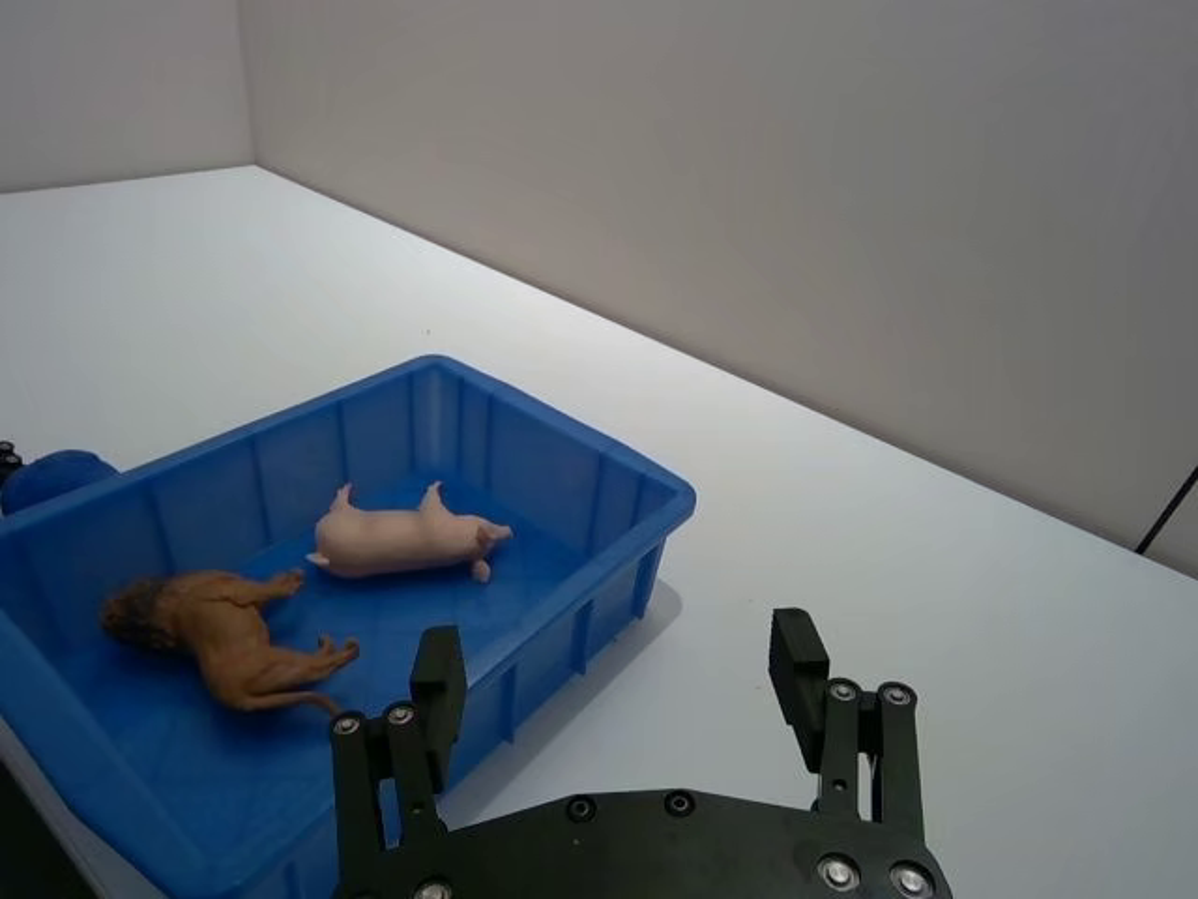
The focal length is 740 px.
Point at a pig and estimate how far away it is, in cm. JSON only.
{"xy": [403, 536], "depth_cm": 35.6}
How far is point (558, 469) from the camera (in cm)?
38.3
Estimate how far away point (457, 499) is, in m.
0.421
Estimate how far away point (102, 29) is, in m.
0.712
